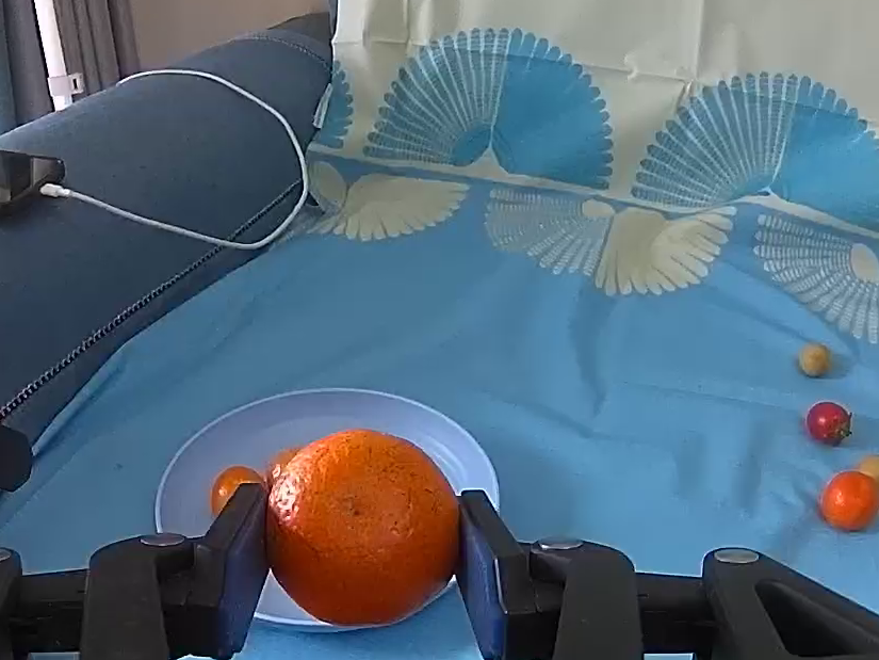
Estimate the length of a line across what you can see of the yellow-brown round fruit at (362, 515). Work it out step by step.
Real size ≈ 3.3 cm
Opposite edges: (362, 430), (362, 624)
Size in pixels = 624 - 430 = 194 px
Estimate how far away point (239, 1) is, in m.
1.12
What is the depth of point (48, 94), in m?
1.09
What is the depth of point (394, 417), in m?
0.52
